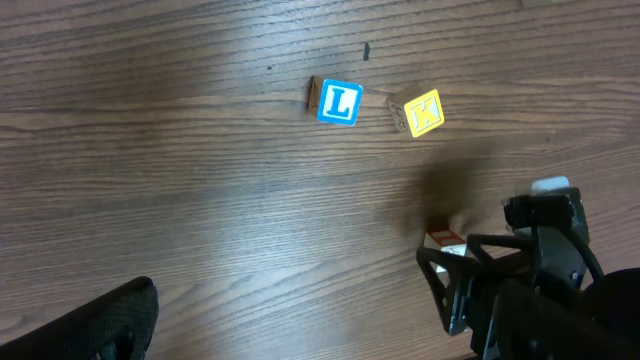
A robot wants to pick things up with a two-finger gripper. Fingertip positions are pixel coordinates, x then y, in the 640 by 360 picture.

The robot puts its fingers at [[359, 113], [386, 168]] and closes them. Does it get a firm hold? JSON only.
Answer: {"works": false, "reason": "misses"}

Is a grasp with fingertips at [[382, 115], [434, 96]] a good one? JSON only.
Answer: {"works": true}

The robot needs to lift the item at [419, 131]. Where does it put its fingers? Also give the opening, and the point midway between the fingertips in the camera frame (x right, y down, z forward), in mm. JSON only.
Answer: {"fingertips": [[388, 148], [433, 69]], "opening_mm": 74, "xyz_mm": [76, -60, 276]}

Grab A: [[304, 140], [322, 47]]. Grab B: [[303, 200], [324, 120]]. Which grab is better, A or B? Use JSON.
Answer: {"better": "A", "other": "finger_hits_object"}

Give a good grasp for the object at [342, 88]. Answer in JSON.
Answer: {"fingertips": [[288, 95], [369, 101]]}

